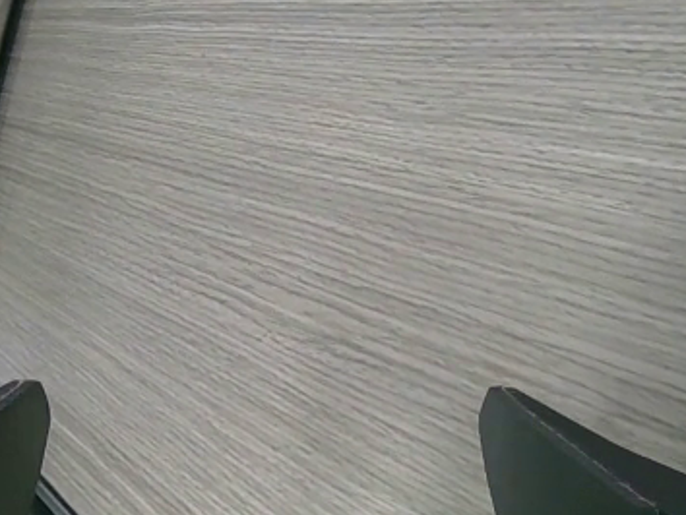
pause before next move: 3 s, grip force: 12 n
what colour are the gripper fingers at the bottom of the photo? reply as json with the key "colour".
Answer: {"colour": "dark grey"}
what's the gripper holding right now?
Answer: nothing
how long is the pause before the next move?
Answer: the pause before the next move is 3 seconds.
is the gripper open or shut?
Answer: open
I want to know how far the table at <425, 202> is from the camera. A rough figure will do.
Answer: About 0.23 metres.
